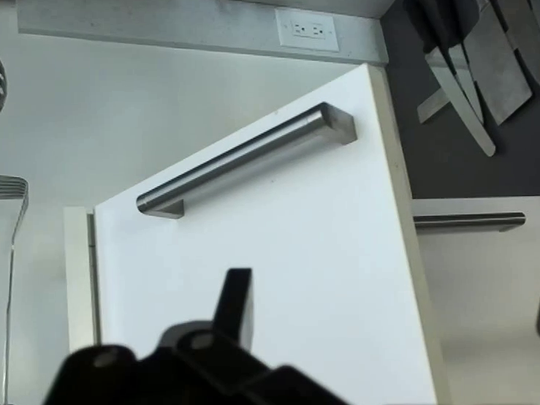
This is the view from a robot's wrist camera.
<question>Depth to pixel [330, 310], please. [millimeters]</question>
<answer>It's about 309 millimeters away.</answer>
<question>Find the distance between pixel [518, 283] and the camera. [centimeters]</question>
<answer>About 61.1 centimeters from the camera.</answer>
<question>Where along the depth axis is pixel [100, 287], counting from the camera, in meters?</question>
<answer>That's 0.472 meters.</answer>
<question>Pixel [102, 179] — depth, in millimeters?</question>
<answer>It's 871 millimeters away.</answer>
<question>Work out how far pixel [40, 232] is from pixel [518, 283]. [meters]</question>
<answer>The distance is about 0.671 meters.</answer>
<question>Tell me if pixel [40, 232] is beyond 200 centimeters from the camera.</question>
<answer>No</answer>
